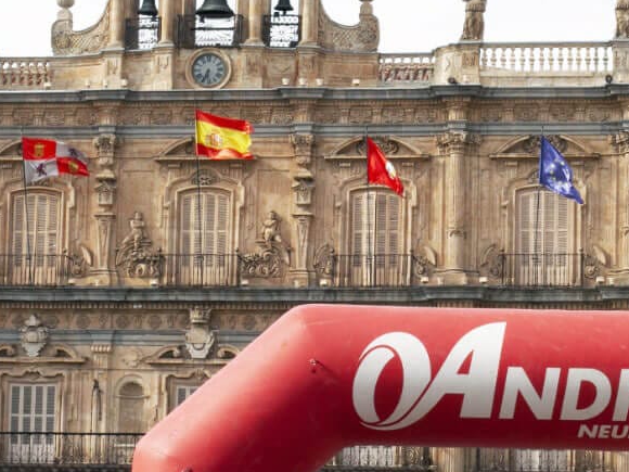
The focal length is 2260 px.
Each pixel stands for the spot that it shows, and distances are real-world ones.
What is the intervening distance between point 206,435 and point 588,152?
33.1m

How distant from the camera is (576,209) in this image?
159 ft

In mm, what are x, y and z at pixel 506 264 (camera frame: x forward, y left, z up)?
(48517, -4145, -607)

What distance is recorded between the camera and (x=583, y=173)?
48.7 meters

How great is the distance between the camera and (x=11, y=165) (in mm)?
50551

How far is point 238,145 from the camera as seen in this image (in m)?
47.3

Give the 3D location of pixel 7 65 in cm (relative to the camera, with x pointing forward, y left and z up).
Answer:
(5111, 694, 384)

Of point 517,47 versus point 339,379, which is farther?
point 517,47

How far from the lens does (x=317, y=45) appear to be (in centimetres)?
4979

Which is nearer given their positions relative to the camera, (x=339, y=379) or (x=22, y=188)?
(x=339, y=379)

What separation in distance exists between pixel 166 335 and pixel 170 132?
448 centimetres

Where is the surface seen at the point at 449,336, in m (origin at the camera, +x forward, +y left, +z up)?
(16.27, -0.98, -0.73)

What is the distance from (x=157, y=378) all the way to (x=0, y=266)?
4.41 m

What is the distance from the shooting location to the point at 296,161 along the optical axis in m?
49.4

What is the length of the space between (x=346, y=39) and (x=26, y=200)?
26.2 ft

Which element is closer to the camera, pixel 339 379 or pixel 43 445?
pixel 339 379

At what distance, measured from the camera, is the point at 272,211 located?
162 ft

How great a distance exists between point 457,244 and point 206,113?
240 inches

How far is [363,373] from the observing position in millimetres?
16211

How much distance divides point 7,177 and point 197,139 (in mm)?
5581

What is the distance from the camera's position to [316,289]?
160ft
